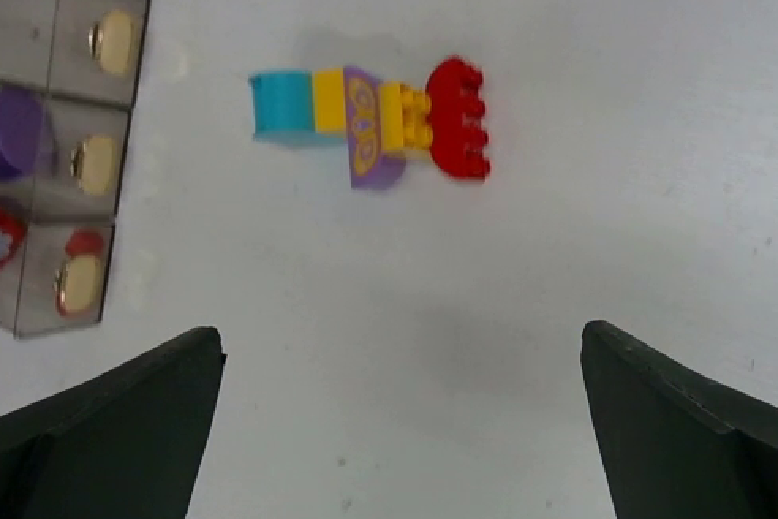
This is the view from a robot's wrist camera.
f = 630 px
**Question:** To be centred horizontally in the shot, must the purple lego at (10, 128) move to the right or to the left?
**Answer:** right

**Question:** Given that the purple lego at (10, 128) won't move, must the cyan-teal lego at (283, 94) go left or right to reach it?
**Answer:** left

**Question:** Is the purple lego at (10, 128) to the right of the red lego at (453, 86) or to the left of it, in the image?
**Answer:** left

